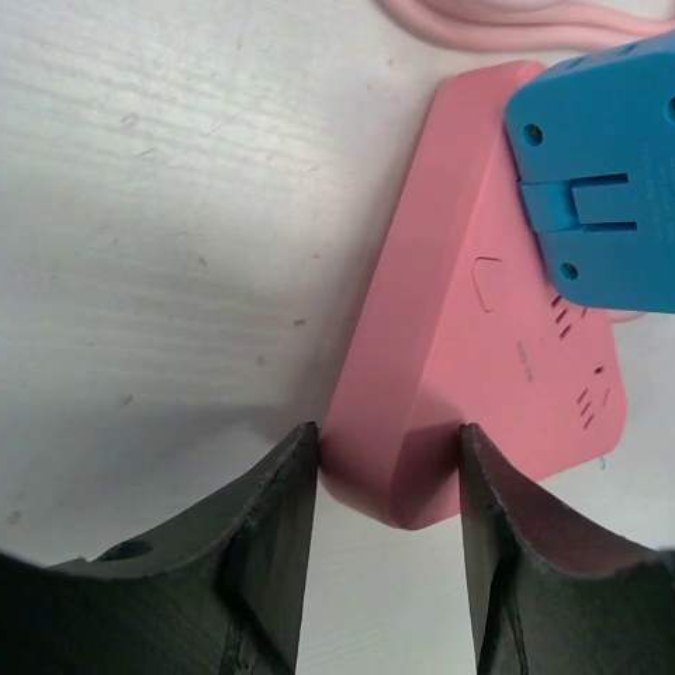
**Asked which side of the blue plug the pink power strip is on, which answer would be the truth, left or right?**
left

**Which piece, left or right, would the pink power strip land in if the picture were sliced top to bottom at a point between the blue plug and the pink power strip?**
left

